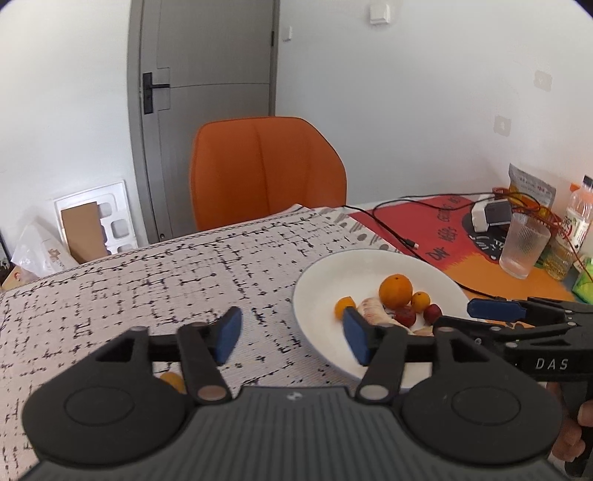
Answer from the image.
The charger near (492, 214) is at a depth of 49.9 centimetres.
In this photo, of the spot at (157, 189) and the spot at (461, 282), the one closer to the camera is the spot at (461, 282).
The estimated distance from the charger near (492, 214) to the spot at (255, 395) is 64.1 centimetres.
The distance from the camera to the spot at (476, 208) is 52.2 centimetres.
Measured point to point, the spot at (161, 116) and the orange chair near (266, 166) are 95.6 centimetres apart.
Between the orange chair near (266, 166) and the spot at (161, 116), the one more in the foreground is the orange chair near (266, 166).
